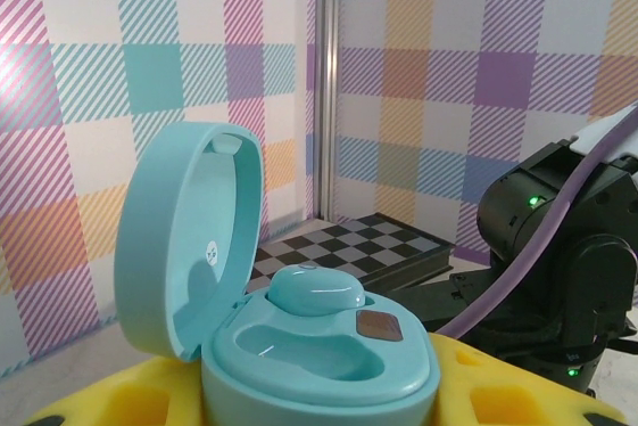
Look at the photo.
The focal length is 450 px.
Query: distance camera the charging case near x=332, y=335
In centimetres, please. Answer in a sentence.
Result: The range from the camera to the charging case near x=332, y=335 is 7.3 centimetres.
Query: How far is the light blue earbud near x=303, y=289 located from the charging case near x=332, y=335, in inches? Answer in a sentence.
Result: The charging case near x=332, y=335 lies at a distance from the light blue earbud near x=303, y=289 of about 0.5 inches.
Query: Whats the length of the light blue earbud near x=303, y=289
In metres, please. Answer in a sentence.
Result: Judging from the image, the light blue earbud near x=303, y=289 is about 0.019 metres long.
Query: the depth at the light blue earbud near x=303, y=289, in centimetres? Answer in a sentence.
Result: The z-distance from the camera to the light blue earbud near x=303, y=289 is 8.3 centimetres.
